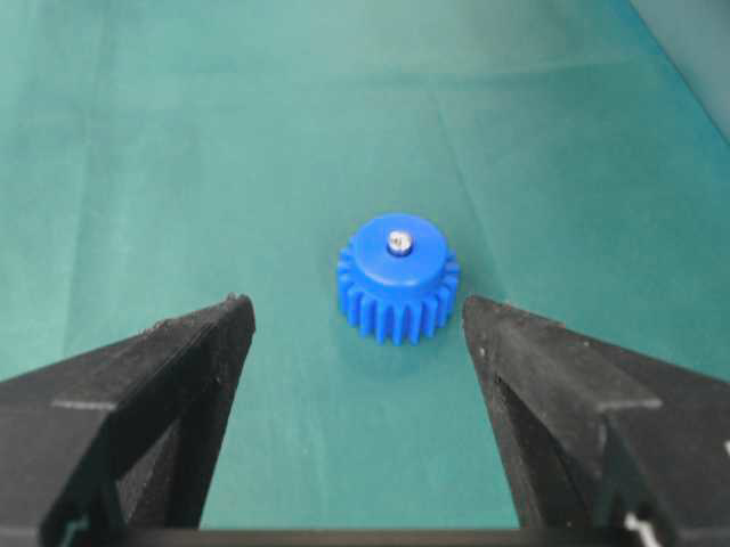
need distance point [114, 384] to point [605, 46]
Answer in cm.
~56.9 cm
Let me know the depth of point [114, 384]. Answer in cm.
~9.7 cm
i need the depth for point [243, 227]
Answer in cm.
~44.9 cm
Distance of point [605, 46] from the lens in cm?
~58.1 cm
